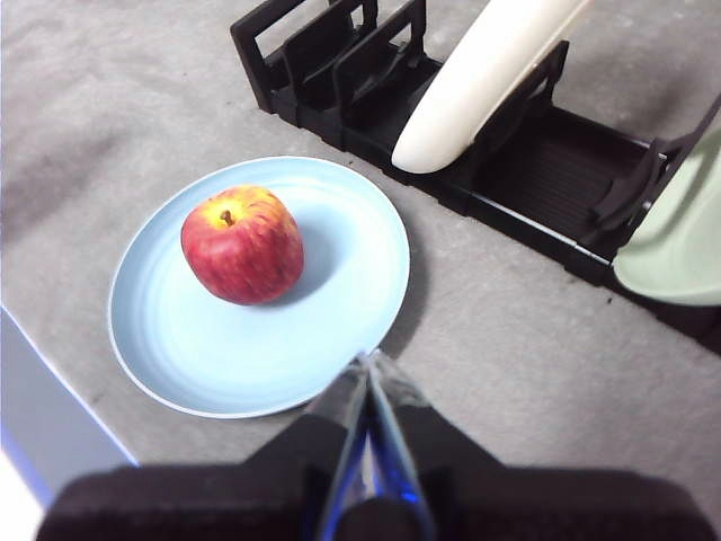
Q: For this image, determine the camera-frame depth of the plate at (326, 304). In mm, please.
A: approx. 334 millimeters
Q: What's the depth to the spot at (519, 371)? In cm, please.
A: approx. 30.0 centimeters
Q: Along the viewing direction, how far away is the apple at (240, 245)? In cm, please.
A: approx. 28.7 centimeters
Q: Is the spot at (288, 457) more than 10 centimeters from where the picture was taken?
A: no
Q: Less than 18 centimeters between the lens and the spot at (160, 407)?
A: no
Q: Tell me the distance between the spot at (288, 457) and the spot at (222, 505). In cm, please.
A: approx. 2.9 centimeters
